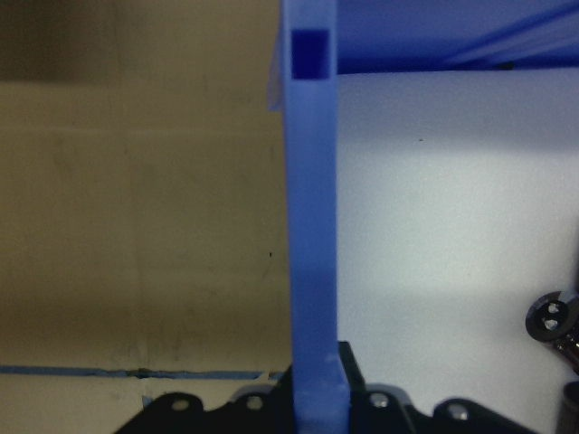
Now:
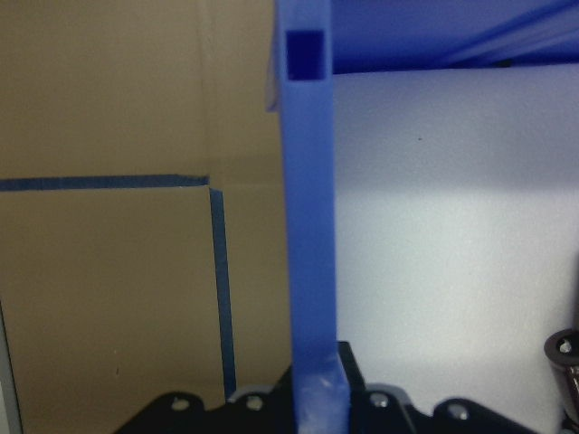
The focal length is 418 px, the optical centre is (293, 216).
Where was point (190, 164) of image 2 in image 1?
out of view
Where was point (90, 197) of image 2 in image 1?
out of view
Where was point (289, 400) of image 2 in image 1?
on the gripper
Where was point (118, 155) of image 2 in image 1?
out of view
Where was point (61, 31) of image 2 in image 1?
out of view
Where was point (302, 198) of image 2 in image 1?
moved
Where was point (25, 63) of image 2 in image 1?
out of view
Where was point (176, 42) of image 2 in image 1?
out of view
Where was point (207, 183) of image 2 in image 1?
out of view
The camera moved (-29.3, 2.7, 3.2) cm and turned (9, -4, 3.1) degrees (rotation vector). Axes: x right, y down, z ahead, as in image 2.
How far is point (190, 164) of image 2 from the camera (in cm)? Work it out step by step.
Match in image 1: out of view, so can't triangulate
Depth by eye ≈ 32.2 cm
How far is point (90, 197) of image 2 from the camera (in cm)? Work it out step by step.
Match in image 1: out of view, so can't triangulate
Depth by eye ≈ 33.0 cm
